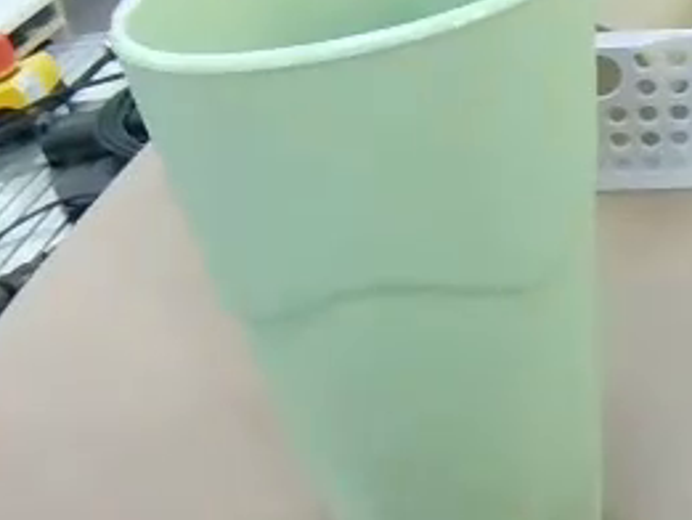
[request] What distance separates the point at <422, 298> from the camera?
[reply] 15.2 centimeters
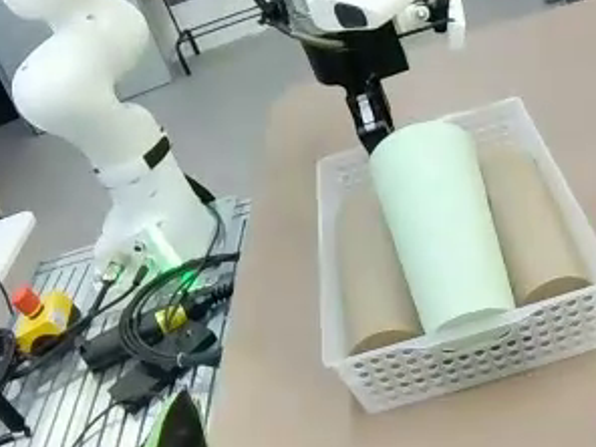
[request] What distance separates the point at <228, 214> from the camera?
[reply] 115.5 centimeters
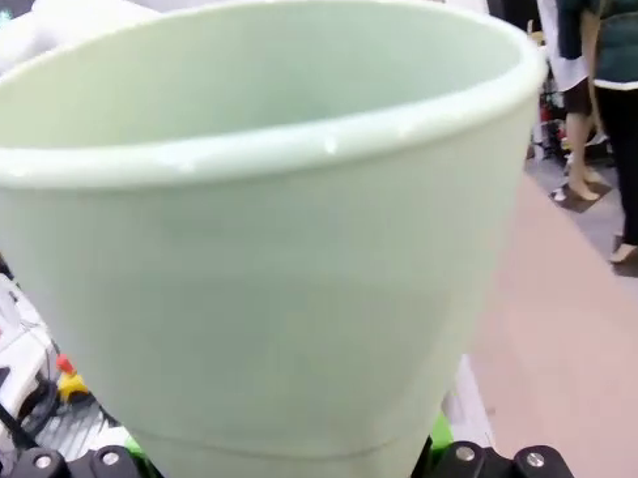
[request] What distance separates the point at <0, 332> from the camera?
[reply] 106.3 centimeters
